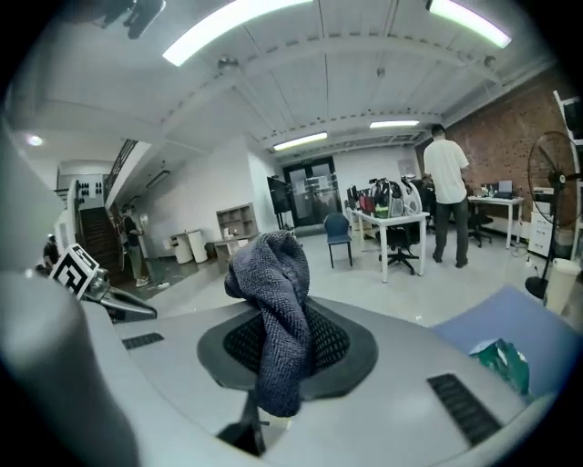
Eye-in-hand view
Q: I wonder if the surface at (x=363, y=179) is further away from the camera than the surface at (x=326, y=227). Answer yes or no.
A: yes
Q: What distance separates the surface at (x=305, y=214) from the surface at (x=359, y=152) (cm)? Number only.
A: 300
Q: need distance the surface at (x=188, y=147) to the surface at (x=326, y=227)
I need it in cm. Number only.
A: 323
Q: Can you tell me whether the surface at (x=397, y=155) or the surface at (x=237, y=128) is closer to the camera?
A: surface at (x=237, y=128)
